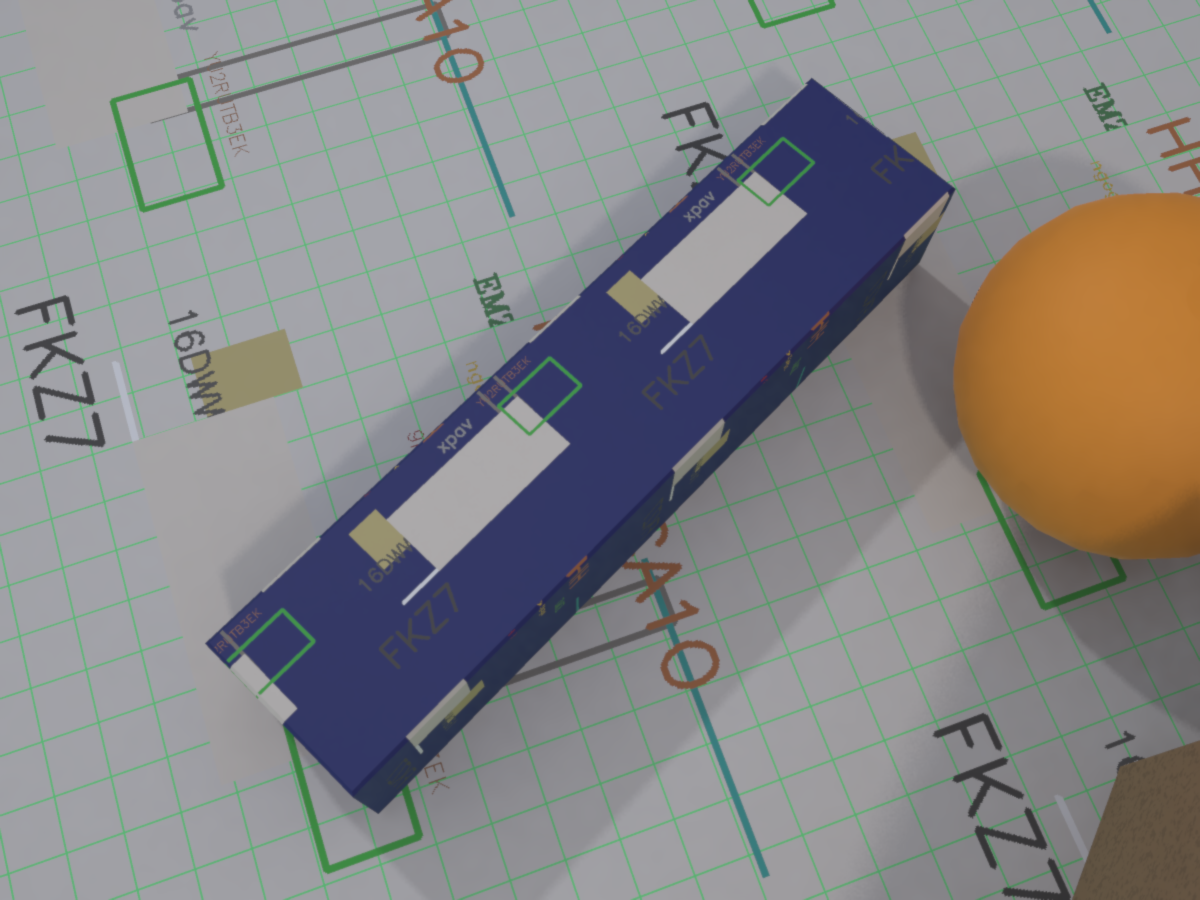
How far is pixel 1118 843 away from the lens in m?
0.27

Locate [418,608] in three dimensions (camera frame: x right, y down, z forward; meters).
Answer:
(-0.036, 0.032, 0.268)

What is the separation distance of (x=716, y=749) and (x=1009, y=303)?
114mm

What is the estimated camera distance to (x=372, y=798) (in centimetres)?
27.2

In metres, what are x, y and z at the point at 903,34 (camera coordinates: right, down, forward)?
(0.081, -0.111, 0.361)

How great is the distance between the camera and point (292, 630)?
0.873 ft

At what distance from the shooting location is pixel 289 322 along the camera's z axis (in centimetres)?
32.9

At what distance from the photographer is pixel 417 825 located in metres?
0.29

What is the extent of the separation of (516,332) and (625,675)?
0.09 meters

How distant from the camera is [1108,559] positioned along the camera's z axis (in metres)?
0.31

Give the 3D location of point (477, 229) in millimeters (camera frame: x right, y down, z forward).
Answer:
(-31, -56, 339)

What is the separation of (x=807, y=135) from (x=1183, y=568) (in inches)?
5.20

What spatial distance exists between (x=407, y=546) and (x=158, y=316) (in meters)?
0.10

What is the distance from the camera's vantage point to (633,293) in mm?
293

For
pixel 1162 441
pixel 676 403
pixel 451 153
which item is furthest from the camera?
pixel 451 153

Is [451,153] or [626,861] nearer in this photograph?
[626,861]

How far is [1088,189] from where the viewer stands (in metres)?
0.34

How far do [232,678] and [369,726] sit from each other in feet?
0.18

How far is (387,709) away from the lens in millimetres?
261

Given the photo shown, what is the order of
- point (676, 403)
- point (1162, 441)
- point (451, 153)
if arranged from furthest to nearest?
point (451, 153)
point (676, 403)
point (1162, 441)
